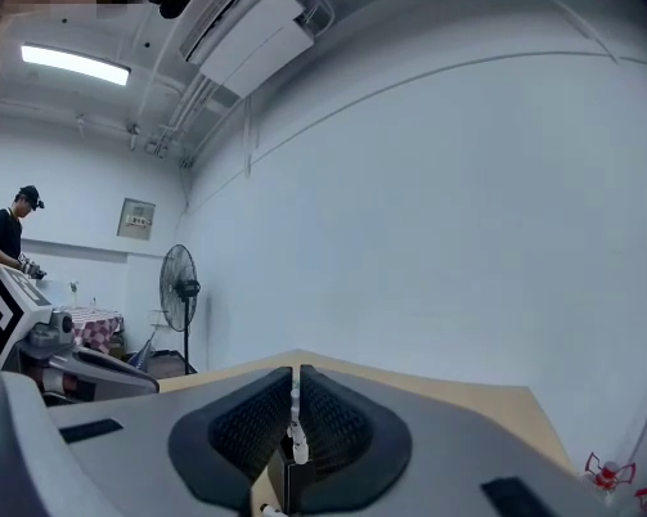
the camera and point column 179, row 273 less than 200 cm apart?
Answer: Yes
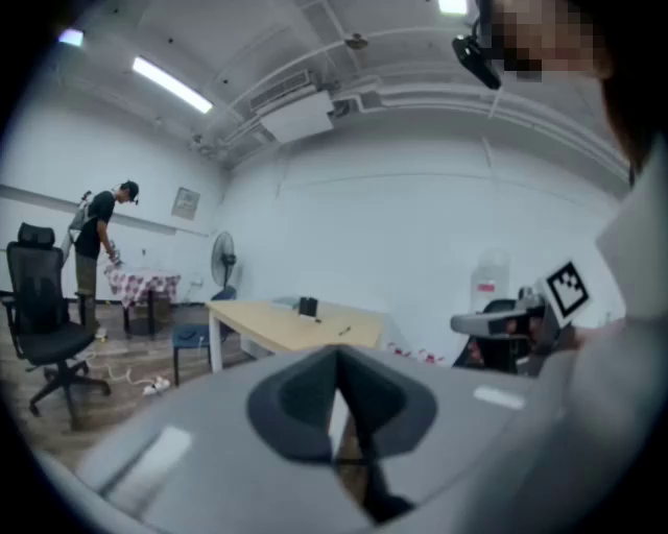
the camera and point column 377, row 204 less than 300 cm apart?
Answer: Yes
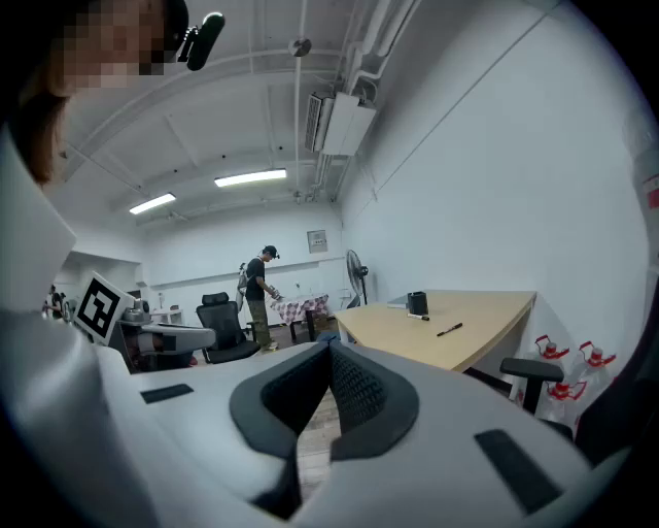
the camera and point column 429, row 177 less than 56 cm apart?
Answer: No
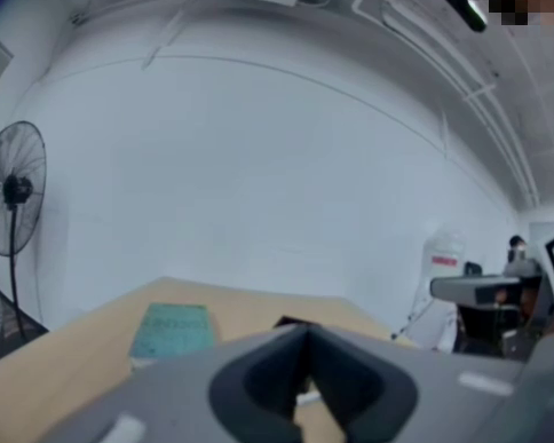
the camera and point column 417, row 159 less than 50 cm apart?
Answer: No
